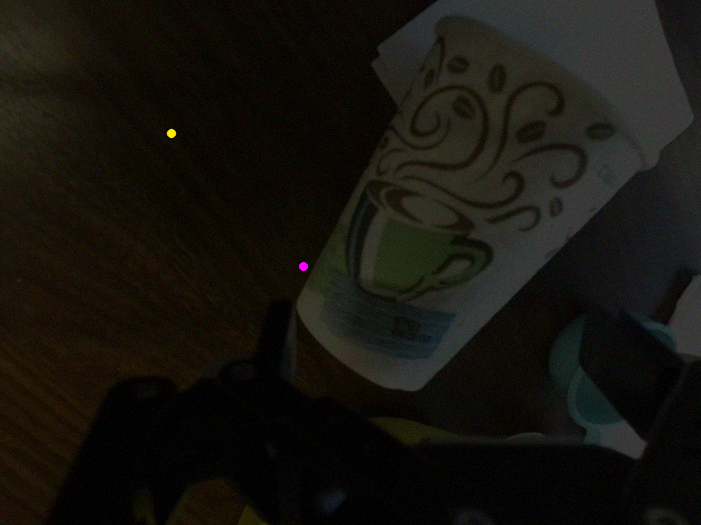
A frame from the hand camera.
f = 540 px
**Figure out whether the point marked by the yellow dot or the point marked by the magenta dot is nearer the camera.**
the point marked by the yellow dot

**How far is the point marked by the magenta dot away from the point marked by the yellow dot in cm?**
7.5 cm

